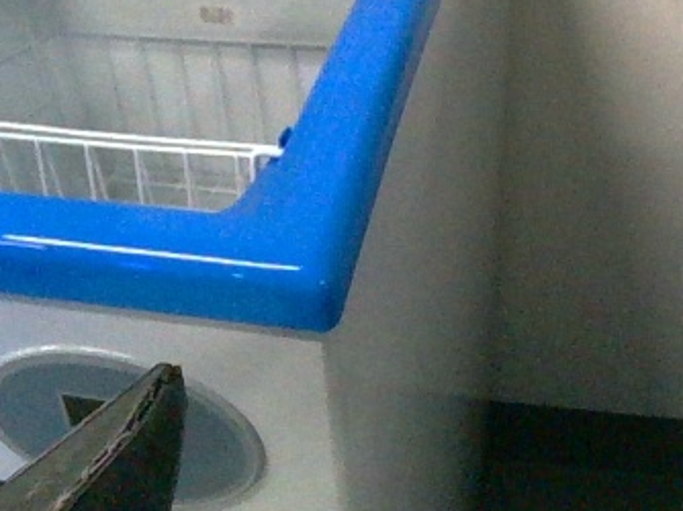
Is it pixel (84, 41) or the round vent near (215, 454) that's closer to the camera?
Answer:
The round vent near (215, 454)
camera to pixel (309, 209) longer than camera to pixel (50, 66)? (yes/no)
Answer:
No
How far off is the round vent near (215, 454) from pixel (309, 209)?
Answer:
9.8 centimeters
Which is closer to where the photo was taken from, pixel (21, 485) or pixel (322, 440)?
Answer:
Pixel (21, 485)
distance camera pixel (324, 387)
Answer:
26.7 centimeters
